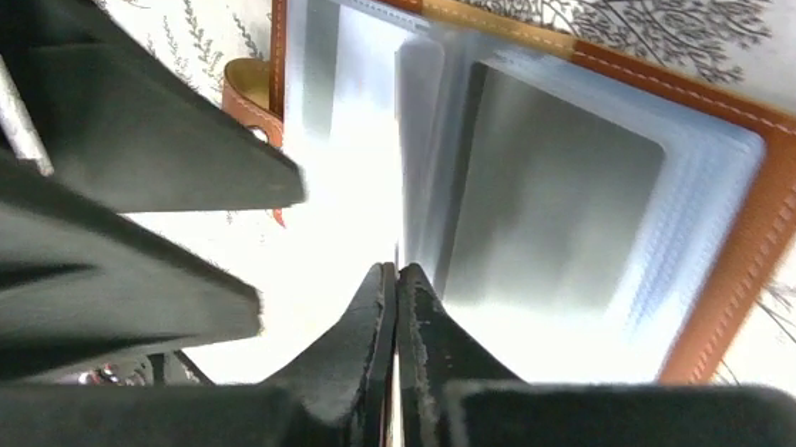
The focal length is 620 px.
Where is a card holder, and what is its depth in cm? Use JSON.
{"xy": [447, 70], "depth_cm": 15.7}
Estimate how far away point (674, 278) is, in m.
0.14
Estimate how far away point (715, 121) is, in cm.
12.5
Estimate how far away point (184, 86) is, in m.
0.17
